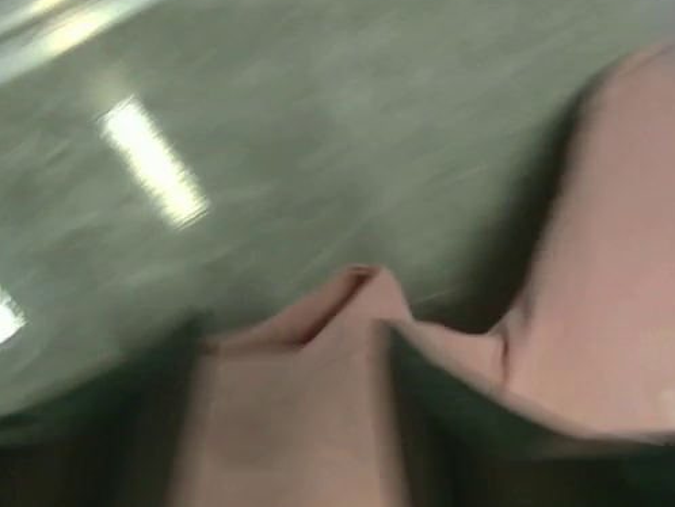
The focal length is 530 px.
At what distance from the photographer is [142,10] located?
1.018 ft

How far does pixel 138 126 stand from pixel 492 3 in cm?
27.9

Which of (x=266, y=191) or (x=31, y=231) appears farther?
(x=266, y=191)

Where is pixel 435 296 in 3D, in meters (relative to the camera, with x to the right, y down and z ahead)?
(0.074, 0.033, 0.407)

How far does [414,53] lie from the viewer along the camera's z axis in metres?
0.384

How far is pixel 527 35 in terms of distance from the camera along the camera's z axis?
1.393 ft

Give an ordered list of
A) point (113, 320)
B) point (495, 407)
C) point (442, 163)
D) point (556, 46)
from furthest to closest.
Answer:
point (556, 46) → point (442, 163) → point (113, 320) → point (495, 407)

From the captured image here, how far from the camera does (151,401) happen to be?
0.090 meters

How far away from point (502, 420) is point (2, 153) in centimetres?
30.6

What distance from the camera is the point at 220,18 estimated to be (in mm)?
329

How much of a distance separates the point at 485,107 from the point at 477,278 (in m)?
0.132

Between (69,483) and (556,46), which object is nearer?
(69,483)

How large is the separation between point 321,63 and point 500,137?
0.156 metres

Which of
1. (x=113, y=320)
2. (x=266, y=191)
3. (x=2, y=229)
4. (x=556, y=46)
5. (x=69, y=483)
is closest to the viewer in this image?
(x=69, y=483)

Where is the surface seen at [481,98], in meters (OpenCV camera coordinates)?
(0.110, -0.118, 0.411)

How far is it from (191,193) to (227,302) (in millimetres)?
74

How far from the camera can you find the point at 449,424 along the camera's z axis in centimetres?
7.9

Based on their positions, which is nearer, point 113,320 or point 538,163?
point 113,320

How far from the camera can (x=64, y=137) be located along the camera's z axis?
0.977 ft

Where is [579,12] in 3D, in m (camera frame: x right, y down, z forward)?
(0.197, -0.197, 0.444)

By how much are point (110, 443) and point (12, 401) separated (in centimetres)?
28.0

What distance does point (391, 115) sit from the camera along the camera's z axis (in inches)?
14.98

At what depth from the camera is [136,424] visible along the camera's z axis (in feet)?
0.269
